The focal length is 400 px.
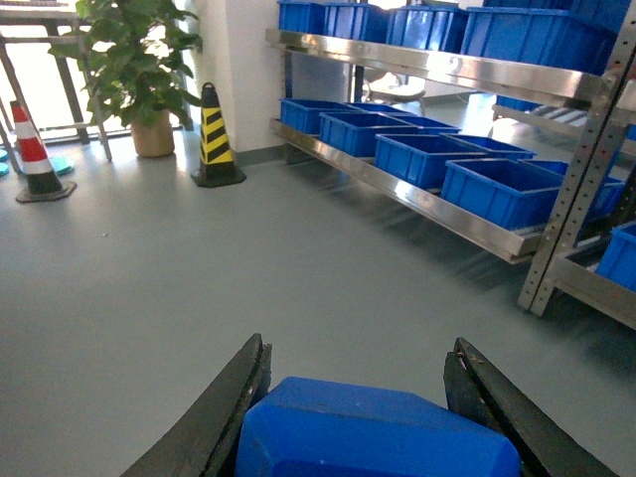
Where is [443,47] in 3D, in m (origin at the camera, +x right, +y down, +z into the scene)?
(0.446, -0.767, 1.513)

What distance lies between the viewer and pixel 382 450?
65 mm

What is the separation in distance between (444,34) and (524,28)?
1.071 feet

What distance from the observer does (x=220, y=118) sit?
2.611 metres

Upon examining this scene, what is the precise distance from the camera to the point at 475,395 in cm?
11.8

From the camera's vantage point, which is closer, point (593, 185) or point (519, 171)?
point (593, 185)

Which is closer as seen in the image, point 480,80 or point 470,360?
point 470,360

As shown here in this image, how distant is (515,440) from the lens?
0.069 meters

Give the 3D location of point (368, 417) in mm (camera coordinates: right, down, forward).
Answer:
(7, 30, 70)

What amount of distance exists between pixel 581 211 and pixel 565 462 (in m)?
1.553

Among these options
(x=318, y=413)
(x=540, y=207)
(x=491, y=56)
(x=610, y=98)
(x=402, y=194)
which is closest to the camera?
(x=318, y=413)

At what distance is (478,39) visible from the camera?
4.545 ft

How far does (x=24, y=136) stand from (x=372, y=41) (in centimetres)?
205.5

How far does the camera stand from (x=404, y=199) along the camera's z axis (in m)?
1.862

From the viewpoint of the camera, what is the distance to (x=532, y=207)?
5.021ft

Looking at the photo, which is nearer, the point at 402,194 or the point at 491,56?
the point at 491,56

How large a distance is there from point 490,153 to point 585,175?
2.496 feet

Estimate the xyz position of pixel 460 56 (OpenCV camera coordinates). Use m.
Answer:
(0.480, -0.691, 1.425)

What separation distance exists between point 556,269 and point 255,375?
4.906ft

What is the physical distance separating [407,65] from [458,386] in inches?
69.47

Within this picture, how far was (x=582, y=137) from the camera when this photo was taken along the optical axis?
1.263 metres

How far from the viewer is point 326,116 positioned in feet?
7.586

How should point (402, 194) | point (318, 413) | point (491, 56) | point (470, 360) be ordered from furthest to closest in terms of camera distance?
point (402, 194) > point (491, 56) > point (470, 360) > point (318, 413)
